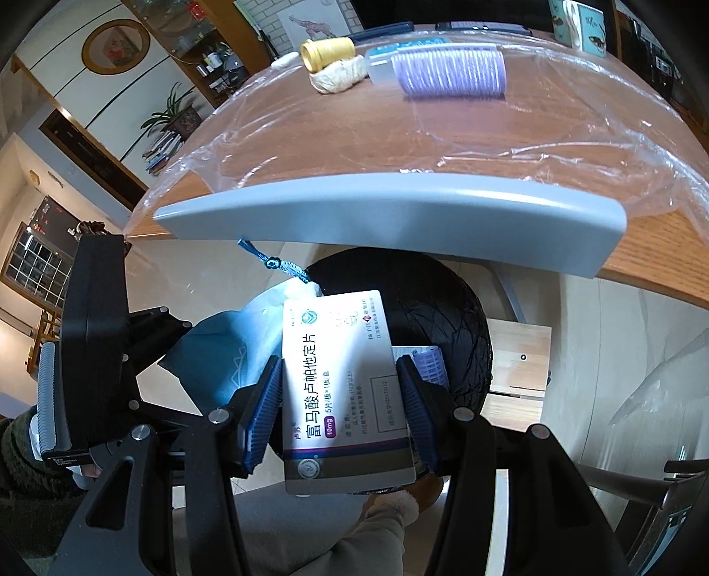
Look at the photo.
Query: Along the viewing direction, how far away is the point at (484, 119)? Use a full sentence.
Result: The distance from the camera to the point at (484, 119) is 11.1 cm.
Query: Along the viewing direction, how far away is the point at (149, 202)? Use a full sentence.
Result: The distance from the camera to the point at (149, 202) is 26.3 cm.
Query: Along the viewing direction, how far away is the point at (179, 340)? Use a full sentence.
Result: The distance from the camera to the point at (179, 340) is 16.4 cm.
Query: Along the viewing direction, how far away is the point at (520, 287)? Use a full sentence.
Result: The distance from the camera to the point at (520, 287) is 77.8 cm.
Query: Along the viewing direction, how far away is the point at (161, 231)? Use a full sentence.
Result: The distance from the camera to the point at (161, 231) is 22.3 cm.
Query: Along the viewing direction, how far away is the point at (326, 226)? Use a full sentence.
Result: The distance from the camera to the point at (326, 226) is 12.0 cm.
